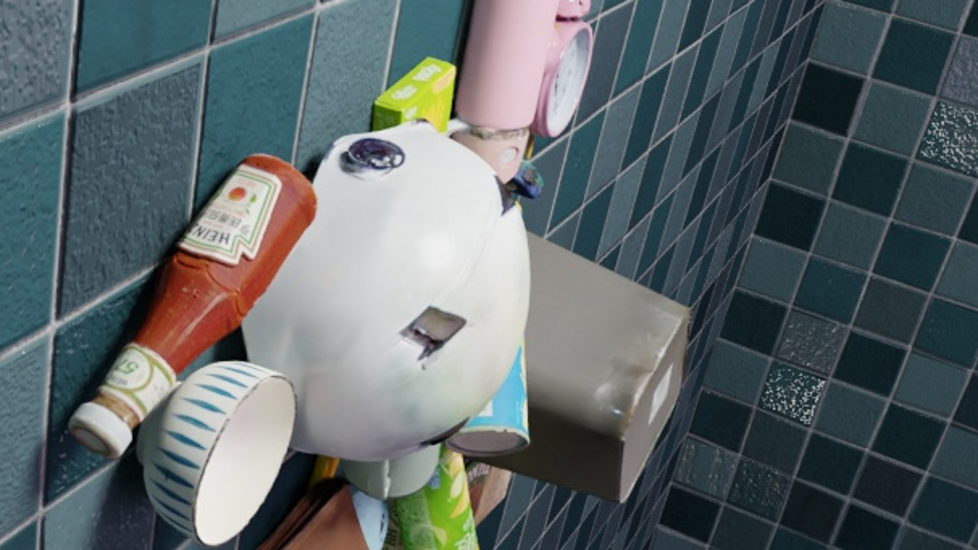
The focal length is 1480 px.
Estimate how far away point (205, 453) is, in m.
0.895
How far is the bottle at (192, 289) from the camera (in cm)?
85.5
